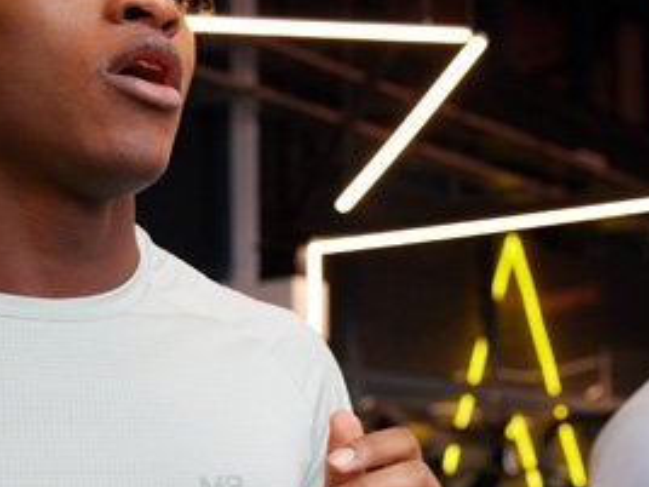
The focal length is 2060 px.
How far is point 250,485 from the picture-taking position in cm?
137

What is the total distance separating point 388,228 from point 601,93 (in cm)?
713

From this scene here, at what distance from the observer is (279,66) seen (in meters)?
8.35

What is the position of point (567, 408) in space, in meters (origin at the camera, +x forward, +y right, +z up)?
(10.31, 1.23, -0.83)

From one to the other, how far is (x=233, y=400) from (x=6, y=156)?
0.23m

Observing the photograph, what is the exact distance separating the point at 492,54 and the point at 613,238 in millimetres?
2310

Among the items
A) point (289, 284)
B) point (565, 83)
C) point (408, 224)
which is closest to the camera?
point (408, 224)

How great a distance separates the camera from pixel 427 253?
9.64m

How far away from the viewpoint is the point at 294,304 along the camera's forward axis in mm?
7554

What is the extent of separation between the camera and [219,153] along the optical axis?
27.3 ft

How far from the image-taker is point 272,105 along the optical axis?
8.37 metres

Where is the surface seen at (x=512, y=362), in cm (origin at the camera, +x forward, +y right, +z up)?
(1022, 94, -59)

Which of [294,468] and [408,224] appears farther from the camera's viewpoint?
[408,224]

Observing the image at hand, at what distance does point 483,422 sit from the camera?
934 cm

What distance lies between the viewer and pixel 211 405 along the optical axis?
1390mm

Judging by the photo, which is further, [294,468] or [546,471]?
[546,471]

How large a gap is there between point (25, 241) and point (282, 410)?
0.69ft

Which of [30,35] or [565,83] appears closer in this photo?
[30,35]

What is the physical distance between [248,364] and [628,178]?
33.8 ft

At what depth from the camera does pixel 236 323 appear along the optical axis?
1479 millimetres

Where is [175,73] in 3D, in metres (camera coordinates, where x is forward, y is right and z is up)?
(1.38, -0.10, 0.11)

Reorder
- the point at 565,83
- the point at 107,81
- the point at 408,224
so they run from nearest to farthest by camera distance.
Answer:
the point at 107,81
the point at 408,224
the point at 565,83

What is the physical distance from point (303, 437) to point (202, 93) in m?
6.62
